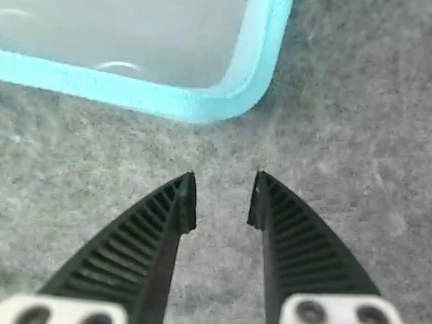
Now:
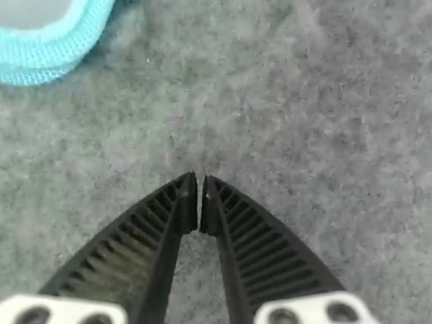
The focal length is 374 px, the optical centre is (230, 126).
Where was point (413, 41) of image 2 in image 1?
[389, 248]
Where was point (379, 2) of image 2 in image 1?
[354, 218]
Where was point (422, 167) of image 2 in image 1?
out of view
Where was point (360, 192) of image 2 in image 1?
out of view
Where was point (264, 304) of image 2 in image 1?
on the gripper
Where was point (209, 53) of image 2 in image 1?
[204, 282]
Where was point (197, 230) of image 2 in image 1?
on the gripper
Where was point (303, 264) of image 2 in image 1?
on the gripper
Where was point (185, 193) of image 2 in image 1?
on the gripper
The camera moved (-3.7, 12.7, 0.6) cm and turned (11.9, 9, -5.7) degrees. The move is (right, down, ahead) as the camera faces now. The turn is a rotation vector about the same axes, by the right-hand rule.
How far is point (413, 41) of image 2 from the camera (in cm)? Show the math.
In image 1: (389, 248)
Lens distortion: small
Without the rotation = (389, 248) rotated by (-11.9, -9, 5.7) degrees = (318, 346)
Parallax in y = 346 - 41 = 305 px
Pixels from centre = 346 - 126 = 220 px
Depth = (focal length · move down - pixels from centre · move ahead) / parallax = (374 · 12.7 - 220 · 0.6) / 305 = (4749.8 - 132) / 305 = 4617.8 / 305 = 15.1 cm
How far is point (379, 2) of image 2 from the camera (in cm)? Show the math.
In image 1: (354, 218)
Lens distortion: small
Without the rotation = (354, 218) rotated by (-11.9, -9, 5.7) degrees = (285, 311)
Parallax in y = 311 - 2 = 309 px
Pixels from centre = 311 - 126 = 185 px
Depth = (focal length · move down - pixels from centre · move ahead) / parallax = (374 · 12.7 - 185 · 0.6) / 309 = (4749.8 - 111) / 309 = 4638.8 / 309 = 15.0 cm
